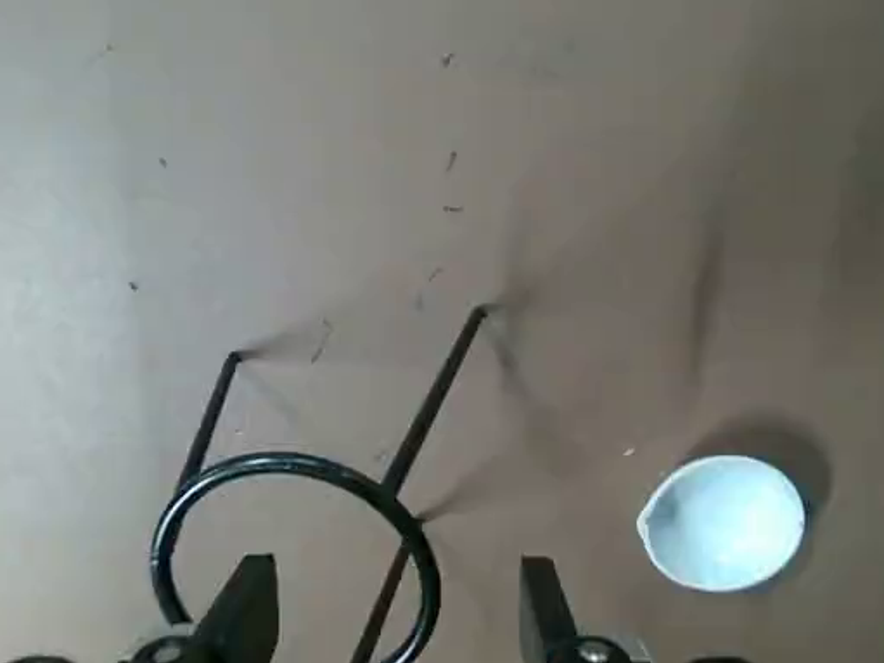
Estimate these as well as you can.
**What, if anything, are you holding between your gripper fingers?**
Nothing

**In gripper-forward terms, how far away is the crucible at column 723, row 523 from the tips? Round it.**
Around 14 centimetres to go.

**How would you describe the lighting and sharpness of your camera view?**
The view is dim and slightly soft, with brighter light on the left and soft shadows toward the right.

**left shift needed to align gripper with the crucible at column 723, row 523? Reply YES or NO.**
NO

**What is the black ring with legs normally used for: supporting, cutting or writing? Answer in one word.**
Supporting

